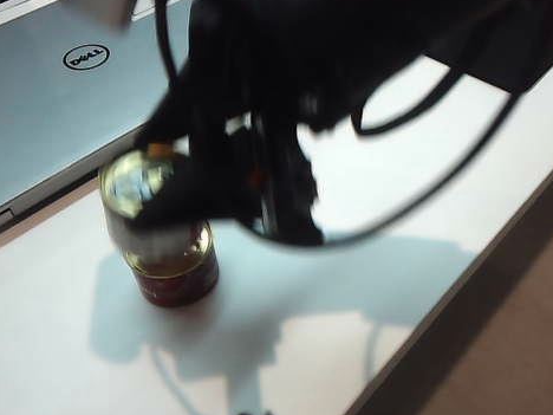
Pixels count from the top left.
Relative to the camera, the held can located at (138, 186) sits at a depth of 0.28 m.
The range from the camera to the point at (219, 34) is 0.21 m.
The point at (59, 309) sits 0.35 m from the camera.
